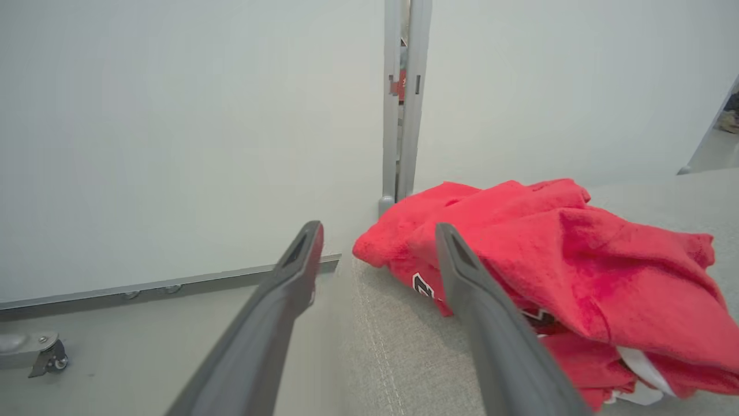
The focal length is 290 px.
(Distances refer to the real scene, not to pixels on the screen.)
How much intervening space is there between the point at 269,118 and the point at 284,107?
0.036 m

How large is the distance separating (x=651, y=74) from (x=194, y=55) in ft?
3.256

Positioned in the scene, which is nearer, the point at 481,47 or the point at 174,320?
the point at 481,47

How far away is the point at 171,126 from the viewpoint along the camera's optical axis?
0.497m

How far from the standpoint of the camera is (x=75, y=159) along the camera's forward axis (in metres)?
0.484

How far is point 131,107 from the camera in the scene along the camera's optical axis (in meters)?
0.465

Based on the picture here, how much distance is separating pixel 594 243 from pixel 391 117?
0.479 metres

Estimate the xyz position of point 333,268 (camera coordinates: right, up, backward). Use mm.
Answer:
(-100, -172, -799)

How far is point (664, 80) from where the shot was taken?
66.5cm

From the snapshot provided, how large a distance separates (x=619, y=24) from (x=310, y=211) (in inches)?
30.87

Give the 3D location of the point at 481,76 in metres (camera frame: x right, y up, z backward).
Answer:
(0.232, 0.270, -0.576)

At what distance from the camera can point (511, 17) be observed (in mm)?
526

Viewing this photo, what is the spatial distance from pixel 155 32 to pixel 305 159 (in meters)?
0.311

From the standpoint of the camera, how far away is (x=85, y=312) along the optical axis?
2.196 ft

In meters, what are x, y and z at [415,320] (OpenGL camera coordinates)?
(0.043, -0.106, -0.264)

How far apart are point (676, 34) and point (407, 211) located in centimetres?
85.4

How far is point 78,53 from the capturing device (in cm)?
40.7

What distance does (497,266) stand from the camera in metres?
0.164

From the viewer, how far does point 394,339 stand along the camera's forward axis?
0.259 m

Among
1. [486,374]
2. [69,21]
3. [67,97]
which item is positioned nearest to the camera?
[486,374]

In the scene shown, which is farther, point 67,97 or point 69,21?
point 67,97

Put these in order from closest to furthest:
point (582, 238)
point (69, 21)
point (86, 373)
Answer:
point (582, 238), point (69, 21), point (86, 373)

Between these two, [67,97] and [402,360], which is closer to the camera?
[402,360]
